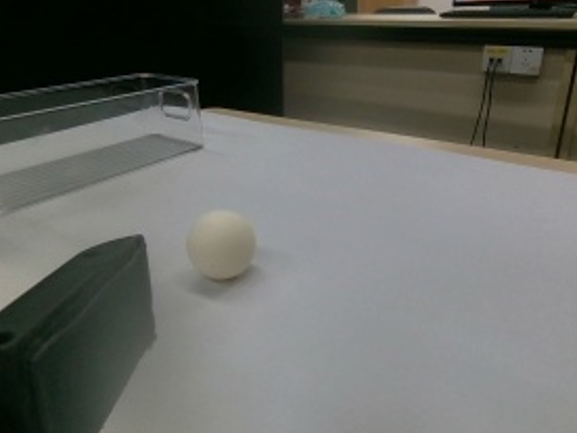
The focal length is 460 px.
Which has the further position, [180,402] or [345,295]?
[345,295]

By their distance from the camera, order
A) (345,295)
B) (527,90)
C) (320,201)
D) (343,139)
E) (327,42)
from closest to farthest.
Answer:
(345,295), (320,201), (343,139), (527,90), (327,42)

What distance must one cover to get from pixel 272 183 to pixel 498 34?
126.1 cm

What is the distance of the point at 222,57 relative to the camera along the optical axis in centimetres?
121.6

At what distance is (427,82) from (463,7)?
1.352 ft

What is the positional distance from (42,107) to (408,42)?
1.352 metres

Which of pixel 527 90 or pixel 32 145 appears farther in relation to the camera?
pixel 527 90

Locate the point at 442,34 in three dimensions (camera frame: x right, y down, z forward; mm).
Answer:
(505, -597, 1456)

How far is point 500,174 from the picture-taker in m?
0.395

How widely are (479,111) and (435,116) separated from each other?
153 millimetres

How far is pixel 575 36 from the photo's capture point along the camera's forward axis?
1230 millimetres

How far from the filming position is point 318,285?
0.857ft

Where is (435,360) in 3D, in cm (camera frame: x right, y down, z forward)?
(6.7, 6.6, 20.1)

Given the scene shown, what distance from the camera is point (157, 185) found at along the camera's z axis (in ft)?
1.378

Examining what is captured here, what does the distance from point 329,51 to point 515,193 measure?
4.978 ft

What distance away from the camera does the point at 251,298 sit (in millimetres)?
255

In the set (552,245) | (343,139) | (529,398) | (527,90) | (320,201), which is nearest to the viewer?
(529,398)

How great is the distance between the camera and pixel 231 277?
274mm

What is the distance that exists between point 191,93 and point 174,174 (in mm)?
94

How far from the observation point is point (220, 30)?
3.904 feet

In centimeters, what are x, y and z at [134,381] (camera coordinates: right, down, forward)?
(-6.7, 7.3, 20.5)

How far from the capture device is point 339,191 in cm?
38.3

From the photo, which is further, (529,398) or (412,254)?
(412,254)
